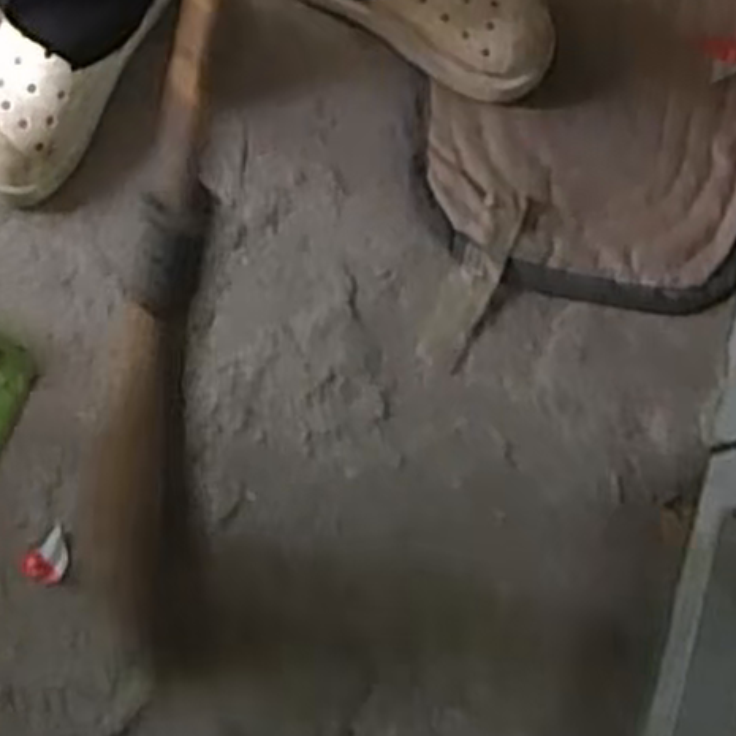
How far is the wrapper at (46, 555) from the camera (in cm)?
98.4
